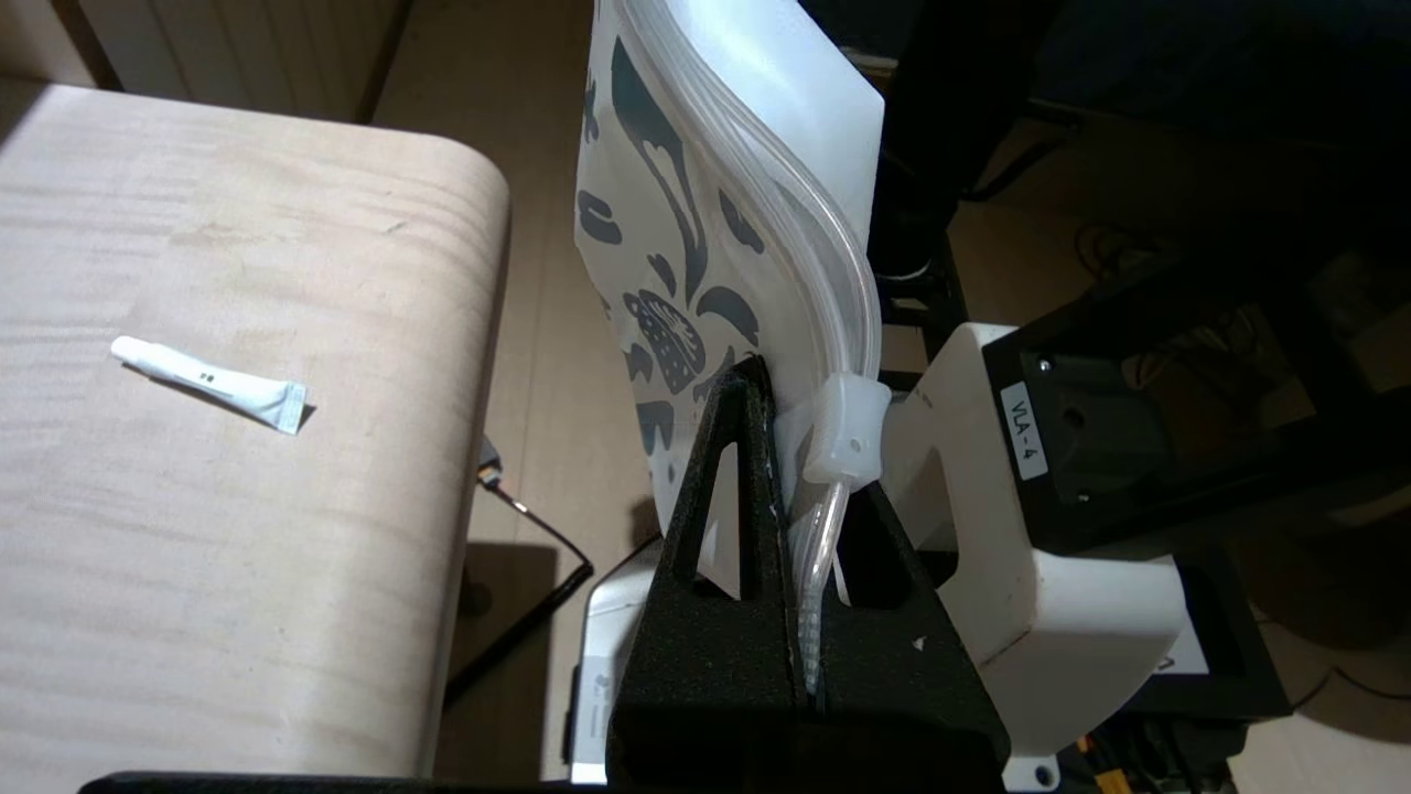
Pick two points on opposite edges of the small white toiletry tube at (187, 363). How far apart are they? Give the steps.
Actual size ~ 7.5 cm
Edges: (122, 336), (306, 414)
Apparent size = sqrt((306 - 122)**2 + (414 - 336)**2) = 200 px
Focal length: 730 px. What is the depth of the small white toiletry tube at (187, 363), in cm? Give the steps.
Distance from the camera = focal length * actual size / apparent size = 730 * 7.5 / 200 = 27.4 cm
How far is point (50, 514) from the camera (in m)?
0.241
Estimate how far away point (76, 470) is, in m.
0.250
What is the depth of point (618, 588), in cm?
76.0
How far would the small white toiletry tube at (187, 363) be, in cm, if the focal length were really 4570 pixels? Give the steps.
Distance from the camera = focal length * actual size / apparent size = 4570 * 7.5 / 200 = 171.4 cm
